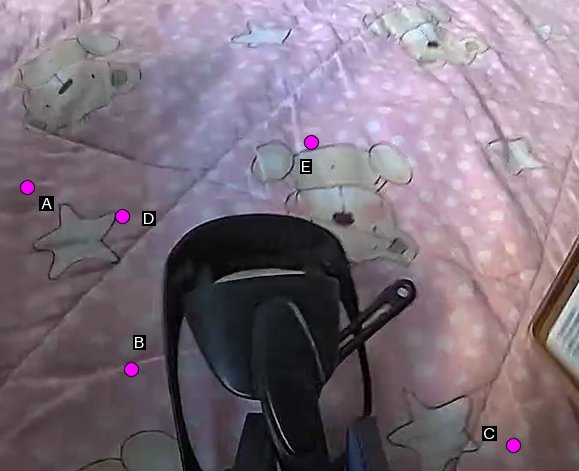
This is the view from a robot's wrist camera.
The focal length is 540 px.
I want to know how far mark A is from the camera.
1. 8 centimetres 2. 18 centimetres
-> 2
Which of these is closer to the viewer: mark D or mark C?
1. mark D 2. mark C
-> 2
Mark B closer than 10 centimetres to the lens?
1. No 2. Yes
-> 1
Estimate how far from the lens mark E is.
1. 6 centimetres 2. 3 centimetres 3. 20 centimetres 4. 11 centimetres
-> 3
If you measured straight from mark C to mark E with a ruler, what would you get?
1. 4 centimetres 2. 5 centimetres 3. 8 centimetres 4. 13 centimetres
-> 4
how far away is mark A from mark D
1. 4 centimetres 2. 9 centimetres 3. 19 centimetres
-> 1
